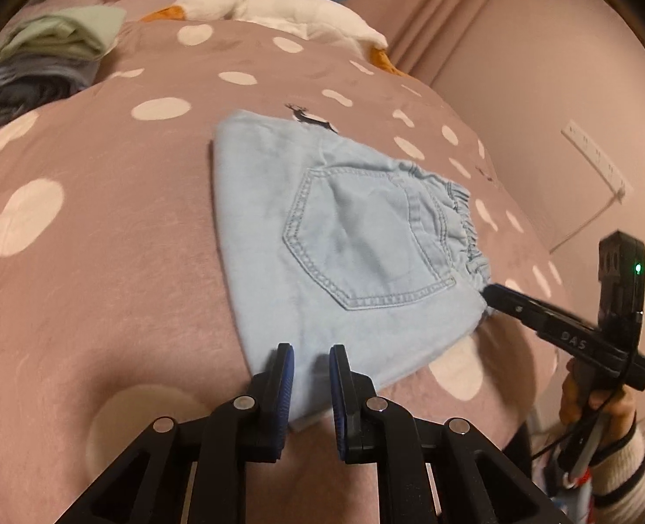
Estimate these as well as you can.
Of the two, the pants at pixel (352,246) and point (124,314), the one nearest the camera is point (124,314).
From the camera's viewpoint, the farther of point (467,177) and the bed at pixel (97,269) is point (467,177).
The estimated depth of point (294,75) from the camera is 43 cm.
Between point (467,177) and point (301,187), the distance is 54 cm.
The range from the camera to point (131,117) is 19 cm.
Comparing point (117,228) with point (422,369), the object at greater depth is point (422,369).
